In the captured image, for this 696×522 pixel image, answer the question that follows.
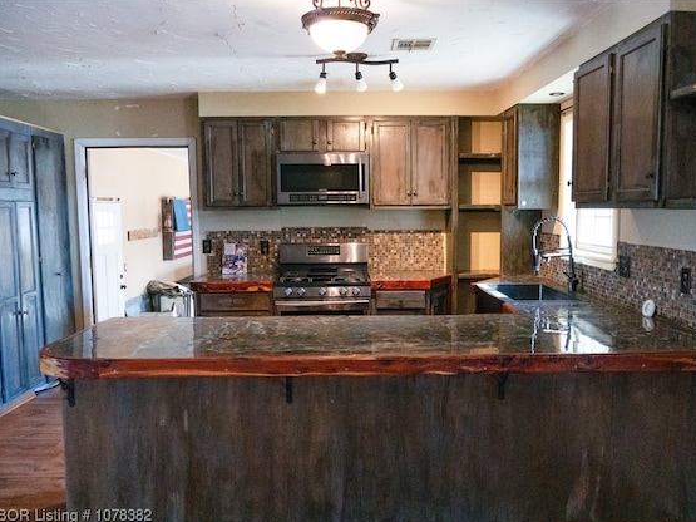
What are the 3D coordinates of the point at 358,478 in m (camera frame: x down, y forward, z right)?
(0.89, 2.19, 0.04)

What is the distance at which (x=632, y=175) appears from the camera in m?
2.30

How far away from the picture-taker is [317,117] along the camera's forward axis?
4.51 metres

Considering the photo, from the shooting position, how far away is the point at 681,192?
2.10 meters

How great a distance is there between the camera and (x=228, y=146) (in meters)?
4.51

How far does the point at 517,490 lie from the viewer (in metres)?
2.18

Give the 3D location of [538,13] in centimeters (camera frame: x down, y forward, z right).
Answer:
(-126, 271, 97)

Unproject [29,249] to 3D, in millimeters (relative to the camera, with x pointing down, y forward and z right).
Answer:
(-93, 4235, -2492)

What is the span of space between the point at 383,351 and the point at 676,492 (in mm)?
1390

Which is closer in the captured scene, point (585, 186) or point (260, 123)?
point (585, 186)

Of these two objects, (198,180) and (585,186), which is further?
(198,180)

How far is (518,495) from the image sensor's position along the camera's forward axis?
2.19 m

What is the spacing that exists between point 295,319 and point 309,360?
2.18 ft

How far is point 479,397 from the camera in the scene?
215 centimetres

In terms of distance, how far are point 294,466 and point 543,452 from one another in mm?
1020

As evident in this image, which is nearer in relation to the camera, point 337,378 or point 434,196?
point 337,378

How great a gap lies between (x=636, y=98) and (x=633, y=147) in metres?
0.21

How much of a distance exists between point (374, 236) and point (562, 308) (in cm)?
223

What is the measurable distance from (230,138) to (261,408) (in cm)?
292

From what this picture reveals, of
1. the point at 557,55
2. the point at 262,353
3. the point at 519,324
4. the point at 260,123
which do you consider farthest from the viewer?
the point at 260,123

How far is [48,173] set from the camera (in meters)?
4.51

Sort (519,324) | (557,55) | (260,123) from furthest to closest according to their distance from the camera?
(260,123)
(557,55)
(519,324)

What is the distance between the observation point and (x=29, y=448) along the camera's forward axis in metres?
3.38
